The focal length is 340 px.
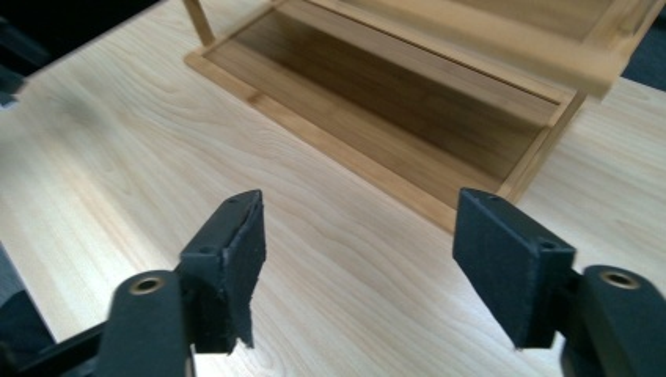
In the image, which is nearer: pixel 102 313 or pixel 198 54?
pixel 102 313

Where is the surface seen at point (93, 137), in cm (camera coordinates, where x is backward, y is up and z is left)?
(-43.2, 6.5, 30.4)

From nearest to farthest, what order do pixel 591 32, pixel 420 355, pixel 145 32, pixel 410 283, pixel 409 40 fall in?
pixel 591 32, pixel 420 355, pixel 410 283, pixel 409 40, pixel 145 32

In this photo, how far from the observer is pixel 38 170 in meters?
0.411

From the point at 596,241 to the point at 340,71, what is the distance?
332 millimetres

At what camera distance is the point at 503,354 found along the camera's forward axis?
0.859ft

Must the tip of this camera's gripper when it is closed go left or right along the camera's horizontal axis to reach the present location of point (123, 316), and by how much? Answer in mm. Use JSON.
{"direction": "left", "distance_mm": 44}

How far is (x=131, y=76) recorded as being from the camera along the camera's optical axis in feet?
1.611

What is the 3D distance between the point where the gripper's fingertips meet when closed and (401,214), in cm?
22.8

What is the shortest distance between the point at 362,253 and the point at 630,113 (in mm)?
332

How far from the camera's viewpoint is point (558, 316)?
0.231ft

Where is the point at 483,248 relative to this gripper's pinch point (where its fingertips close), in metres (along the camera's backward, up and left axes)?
(0.025, -0.009, -0.030)

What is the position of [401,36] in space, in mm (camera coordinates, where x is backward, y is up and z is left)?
(-467, 208, -95)

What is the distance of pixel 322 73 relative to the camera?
0.447m

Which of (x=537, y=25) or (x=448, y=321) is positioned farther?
(x=448, y=321)

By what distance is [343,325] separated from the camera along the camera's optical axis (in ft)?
0.933

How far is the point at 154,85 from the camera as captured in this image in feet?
1.556

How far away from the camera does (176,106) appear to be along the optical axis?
1.469ft

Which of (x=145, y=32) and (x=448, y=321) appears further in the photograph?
(x=145, y=32)

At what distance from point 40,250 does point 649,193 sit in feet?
1.982

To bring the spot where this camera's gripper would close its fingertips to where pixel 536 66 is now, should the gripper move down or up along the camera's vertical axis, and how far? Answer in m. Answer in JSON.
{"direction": "up", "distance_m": 0.063}

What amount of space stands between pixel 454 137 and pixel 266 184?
0.210 metres

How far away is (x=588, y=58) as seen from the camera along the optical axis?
5.99 inches

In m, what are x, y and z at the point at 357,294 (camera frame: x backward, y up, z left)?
(-0.297, -0.092, -0.022)

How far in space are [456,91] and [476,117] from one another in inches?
1.74

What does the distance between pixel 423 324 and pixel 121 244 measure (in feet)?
0.988

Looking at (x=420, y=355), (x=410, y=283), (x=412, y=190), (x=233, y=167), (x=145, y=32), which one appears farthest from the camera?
(x=145, y=32)
